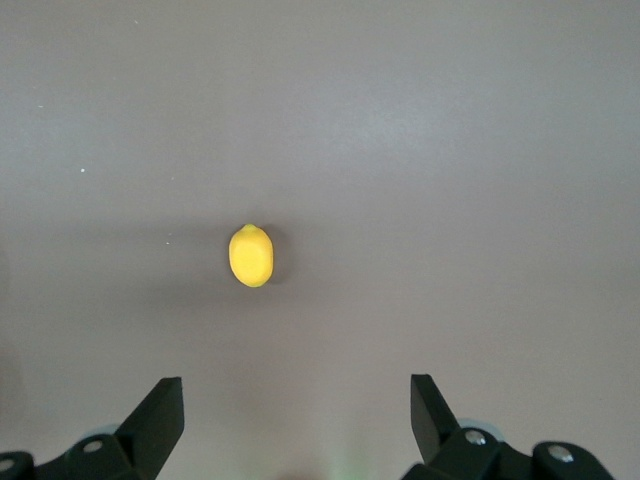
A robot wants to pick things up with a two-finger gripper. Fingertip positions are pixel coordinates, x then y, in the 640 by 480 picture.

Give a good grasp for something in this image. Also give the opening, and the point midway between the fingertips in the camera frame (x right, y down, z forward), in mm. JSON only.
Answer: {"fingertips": [[225, 254], [281, 253]], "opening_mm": 81, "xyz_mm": [-100, 18, 560]}

